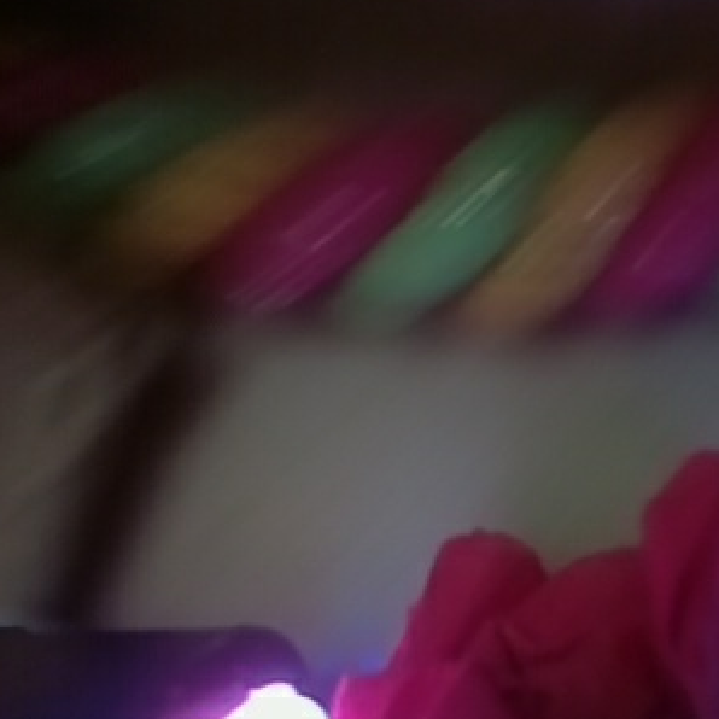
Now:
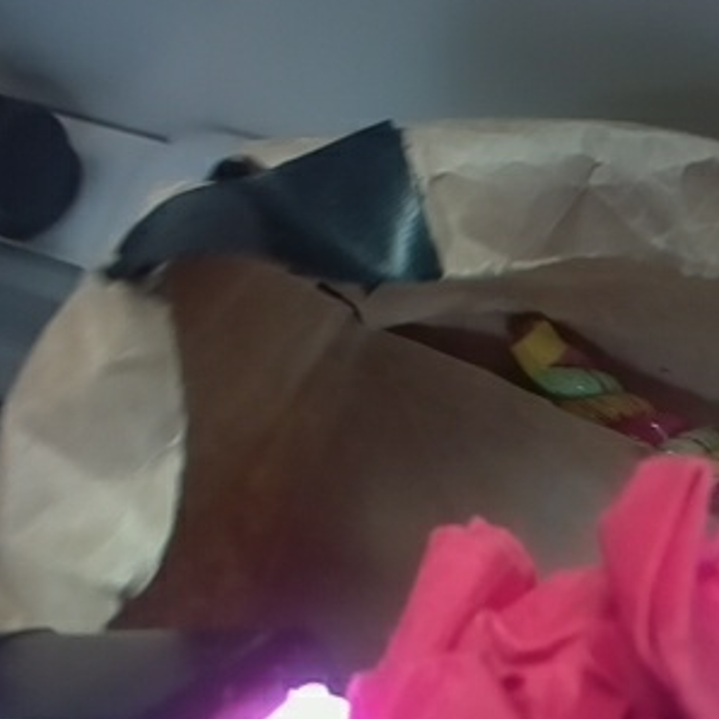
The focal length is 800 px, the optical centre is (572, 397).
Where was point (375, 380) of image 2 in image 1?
out of view
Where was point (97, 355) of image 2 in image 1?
out of view
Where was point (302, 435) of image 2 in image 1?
out of view
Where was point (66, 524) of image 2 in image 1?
out of view
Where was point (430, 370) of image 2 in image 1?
out of view
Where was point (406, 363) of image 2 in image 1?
out of view
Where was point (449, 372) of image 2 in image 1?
out of view
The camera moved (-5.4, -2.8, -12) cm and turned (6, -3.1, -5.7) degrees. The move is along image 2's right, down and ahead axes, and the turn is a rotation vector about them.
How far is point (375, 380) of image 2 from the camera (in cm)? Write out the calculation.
In image 1: out of view, so can't triangulate
Depth by eye ≈ 21.5 cm
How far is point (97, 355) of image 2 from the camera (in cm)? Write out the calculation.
In image 1: out of view, so can't triangulate
Depth by eye ≈ 9.4 cm
